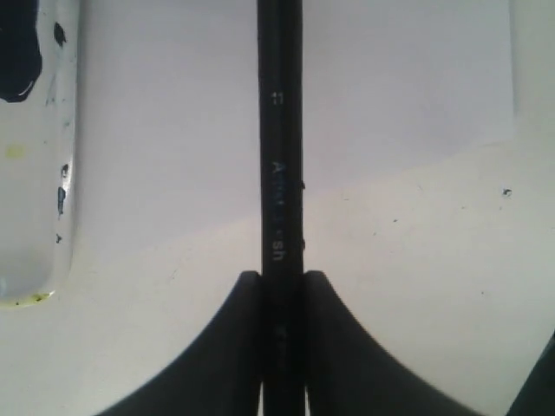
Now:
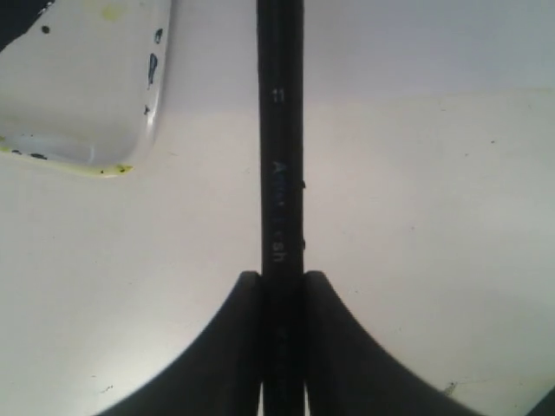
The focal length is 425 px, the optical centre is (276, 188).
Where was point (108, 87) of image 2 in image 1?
[17, 221]
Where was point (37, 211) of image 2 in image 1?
out of view
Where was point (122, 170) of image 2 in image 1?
[38, 299]
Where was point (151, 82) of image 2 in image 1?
[61, 213]
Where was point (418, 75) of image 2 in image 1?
[318, 177]
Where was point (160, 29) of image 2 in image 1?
[66, 165]
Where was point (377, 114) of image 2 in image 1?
hidden
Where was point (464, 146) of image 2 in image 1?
[370, 232]
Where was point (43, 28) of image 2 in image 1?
out of view
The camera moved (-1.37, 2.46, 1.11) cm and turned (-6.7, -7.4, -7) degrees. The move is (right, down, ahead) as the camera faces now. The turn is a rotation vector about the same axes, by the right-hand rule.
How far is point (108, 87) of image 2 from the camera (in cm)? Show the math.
In image 1: (17, 221)
Lens distortion: small
Without the rotation = (17, 221) rotated by (6.7, 7.4, 7) degrees = (88, 144)
Disparity in y = 144 - 87 = 57 px
Pixels from centre = 144 - 188 = -44 px
Depth = (focal length * move down - pixels from centre * move ahead) / disparity = (425 * 2.46 - (-44) * 1.11) / 57 = (1045.5 - (-48.84)) / 57 = 1094.34 / 57 = 19.2 cm
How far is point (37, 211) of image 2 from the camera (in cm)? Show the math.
In image 1: out of view, so can't triangulate
Estimated depth ≈ 23.9 cm
